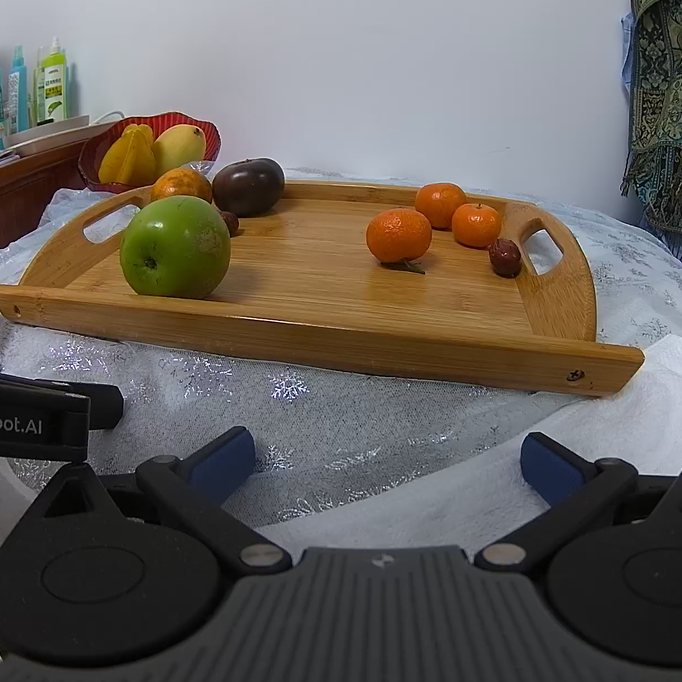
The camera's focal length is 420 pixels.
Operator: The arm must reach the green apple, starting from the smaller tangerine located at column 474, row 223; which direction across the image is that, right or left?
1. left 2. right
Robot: 1. left
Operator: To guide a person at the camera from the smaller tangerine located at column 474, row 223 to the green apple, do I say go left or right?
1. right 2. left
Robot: 2. left
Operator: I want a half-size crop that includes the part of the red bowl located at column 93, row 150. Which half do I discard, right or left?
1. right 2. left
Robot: 1. right
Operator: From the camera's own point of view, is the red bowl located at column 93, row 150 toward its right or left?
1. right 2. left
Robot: 2. left
